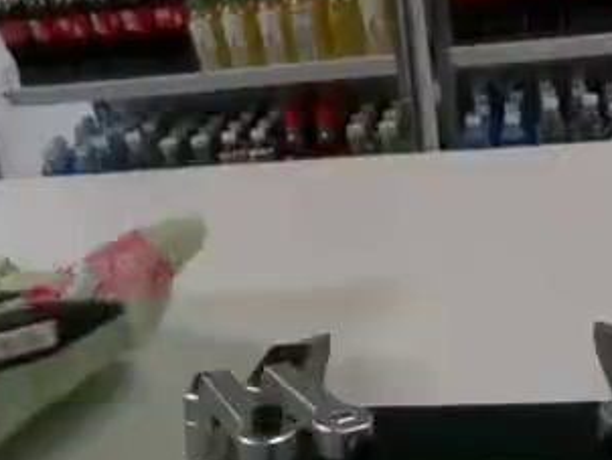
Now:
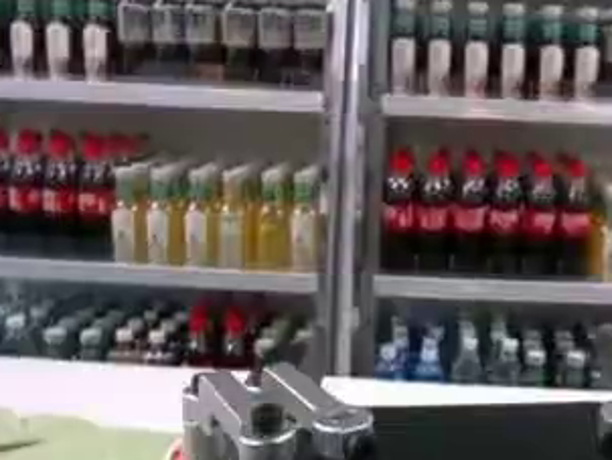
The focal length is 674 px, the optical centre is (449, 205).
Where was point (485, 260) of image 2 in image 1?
[558, 17]
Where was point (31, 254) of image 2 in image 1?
[127, 74]
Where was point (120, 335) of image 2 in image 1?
[225, 138]
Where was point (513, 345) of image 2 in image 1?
[594, 100]
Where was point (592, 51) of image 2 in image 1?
out of view
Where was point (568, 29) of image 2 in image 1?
out of view
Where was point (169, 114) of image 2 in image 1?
out of view
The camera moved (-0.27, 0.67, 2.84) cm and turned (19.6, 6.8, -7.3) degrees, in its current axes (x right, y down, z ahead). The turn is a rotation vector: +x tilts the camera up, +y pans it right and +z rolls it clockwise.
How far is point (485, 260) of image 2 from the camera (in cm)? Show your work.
Same point in image 1: (558, 17)
Lens distortion: small
Corrected for the turn = (558, 17) rotated by (-19.6, -6.8, 7.3) degrees = (482, 262)
Disparity in x = 482 - 485 = -3 px, too small to triangulate
Depth: about 137.0 cm
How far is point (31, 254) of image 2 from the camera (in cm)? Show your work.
Same point in image 1: (127, 74)
Lens distortion: small
Corrected for the turn = (127, 74) rotated by (-19.6, -6.8, 7.3) degrees = (35, 258)
Disparity in x = 35 - 31 = 4 px, too small to triangulate
Depth: about 132.6 cm
